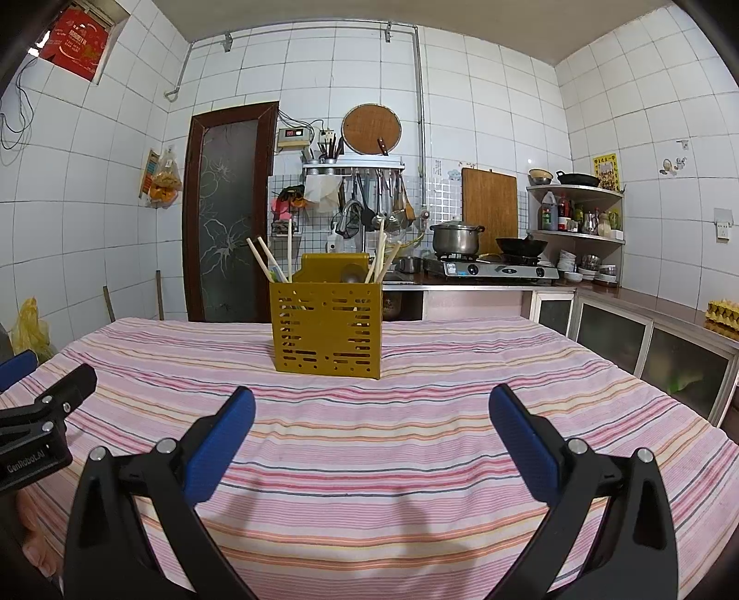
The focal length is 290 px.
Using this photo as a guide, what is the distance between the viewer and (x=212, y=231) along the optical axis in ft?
5.300

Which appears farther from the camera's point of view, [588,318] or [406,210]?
[406,210]

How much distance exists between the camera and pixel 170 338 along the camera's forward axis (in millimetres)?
468

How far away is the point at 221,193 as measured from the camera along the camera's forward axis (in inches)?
61.80

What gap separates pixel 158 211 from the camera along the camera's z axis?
1.510 metres

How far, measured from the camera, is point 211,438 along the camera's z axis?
0.070 metres

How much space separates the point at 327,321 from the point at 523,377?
11.18 inches

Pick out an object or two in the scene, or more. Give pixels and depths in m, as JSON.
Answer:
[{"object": "dark spoon bowl", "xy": [351, 273], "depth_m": 0.435}, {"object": "stove", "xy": [489, 267], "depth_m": 1.278}, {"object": "holder", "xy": [328, 326], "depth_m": 0.375}, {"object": "cloth", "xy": [369, 461], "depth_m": 0.219}, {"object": "steel pot", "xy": [455, 238], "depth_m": 1.341}]

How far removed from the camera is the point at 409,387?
34.7 centimetres

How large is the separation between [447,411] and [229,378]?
11.34 inches

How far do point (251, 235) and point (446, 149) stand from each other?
137.1 cm

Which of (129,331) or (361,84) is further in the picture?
(361,84)

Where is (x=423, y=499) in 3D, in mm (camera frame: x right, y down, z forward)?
(40, 148, 173)

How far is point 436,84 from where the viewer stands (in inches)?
59.52

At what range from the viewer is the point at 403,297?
1317mm

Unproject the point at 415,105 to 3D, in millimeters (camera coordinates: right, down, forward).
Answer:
(300, -1311, 1544)

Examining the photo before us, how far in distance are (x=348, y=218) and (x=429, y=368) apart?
1.285 metres

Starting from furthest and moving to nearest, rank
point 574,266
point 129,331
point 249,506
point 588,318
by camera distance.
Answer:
point 574,266 > point 588,318 > point 129,331 > point 249,506
